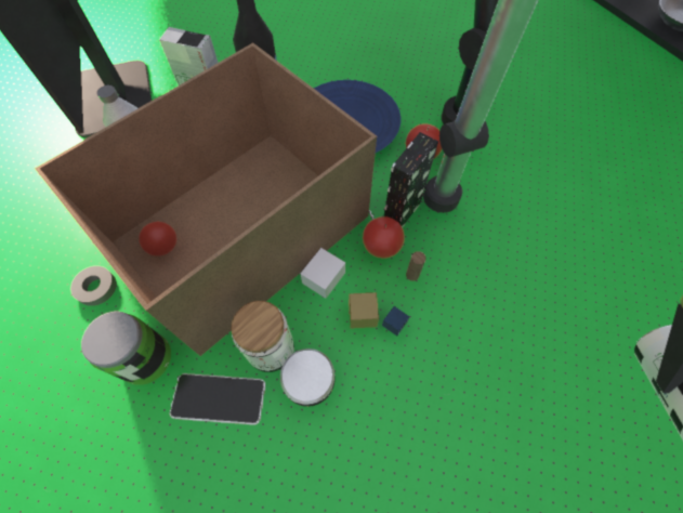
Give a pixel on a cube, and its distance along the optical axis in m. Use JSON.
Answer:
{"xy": [395, 320], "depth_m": 0.693}

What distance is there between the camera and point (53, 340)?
2.327 feet

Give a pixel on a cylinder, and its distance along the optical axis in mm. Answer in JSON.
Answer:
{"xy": [416, 265], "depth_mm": 705}

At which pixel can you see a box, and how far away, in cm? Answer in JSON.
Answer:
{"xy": [409, 179], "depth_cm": 65.8}

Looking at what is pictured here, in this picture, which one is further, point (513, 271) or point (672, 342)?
point (513, 271)

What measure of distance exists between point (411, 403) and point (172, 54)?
2.593 ft

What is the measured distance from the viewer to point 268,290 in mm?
720

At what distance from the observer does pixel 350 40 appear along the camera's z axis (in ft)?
3.517

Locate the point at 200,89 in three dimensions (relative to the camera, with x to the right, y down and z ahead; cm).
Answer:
(-23.9, -28.4, 70.9)

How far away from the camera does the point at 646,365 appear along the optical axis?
439 mm

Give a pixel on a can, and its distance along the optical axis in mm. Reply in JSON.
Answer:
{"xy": [307, 377], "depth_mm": 647}

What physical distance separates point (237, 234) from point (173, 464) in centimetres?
39.9

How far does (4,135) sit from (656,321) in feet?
4.451

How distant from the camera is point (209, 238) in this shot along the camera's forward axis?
0.798 metres

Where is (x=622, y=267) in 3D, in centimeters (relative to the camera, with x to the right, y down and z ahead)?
(52.0, 2.1, 77.4)

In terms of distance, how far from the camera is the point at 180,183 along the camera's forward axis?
81.9 centimetres

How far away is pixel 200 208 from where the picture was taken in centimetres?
83.0

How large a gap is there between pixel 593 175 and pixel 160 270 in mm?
884

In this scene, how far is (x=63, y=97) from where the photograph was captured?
2.232ft

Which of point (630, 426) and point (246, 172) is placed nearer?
point (630, 426)
